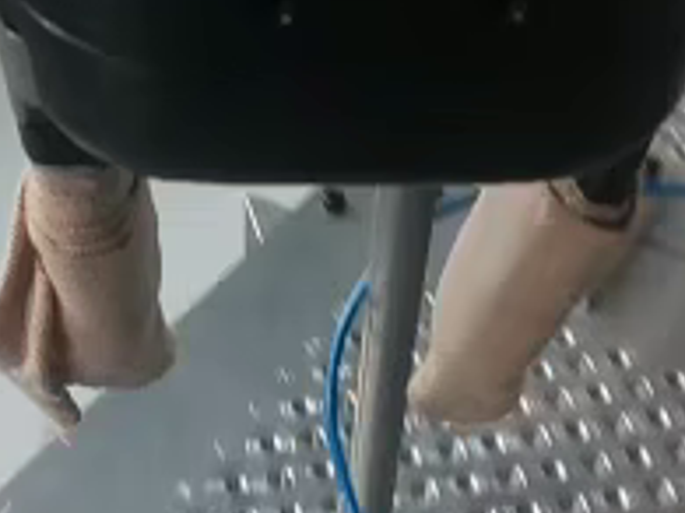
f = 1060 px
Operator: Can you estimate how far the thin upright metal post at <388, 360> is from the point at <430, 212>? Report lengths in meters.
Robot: About 0.042 m.
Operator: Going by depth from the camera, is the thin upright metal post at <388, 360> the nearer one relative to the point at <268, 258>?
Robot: Yes.
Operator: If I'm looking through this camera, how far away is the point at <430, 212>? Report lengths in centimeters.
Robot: About 21.2 cm.
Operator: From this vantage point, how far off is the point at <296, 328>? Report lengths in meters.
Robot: About 0.388 m.
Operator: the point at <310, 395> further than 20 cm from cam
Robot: Yes.
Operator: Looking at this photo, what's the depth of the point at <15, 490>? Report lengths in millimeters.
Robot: About 324 mm.
